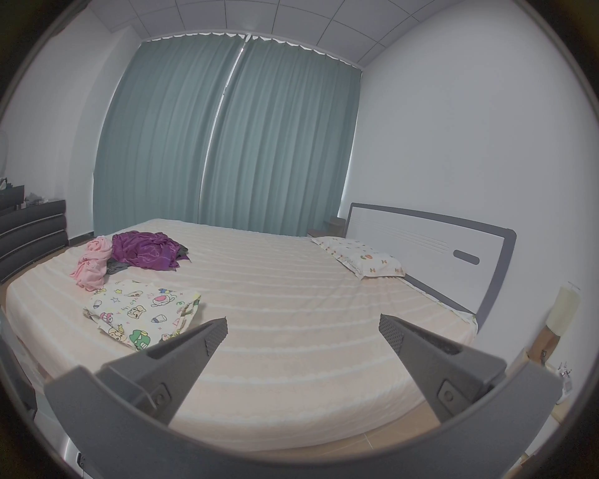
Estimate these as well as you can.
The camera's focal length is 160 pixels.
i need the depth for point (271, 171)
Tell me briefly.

Looks like 1.68 m.

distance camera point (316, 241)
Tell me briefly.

Around 1.43 m.

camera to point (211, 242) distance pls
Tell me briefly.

It's about 0.97 m away.

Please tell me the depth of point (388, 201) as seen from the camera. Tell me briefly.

Estimated at 1.21 m.

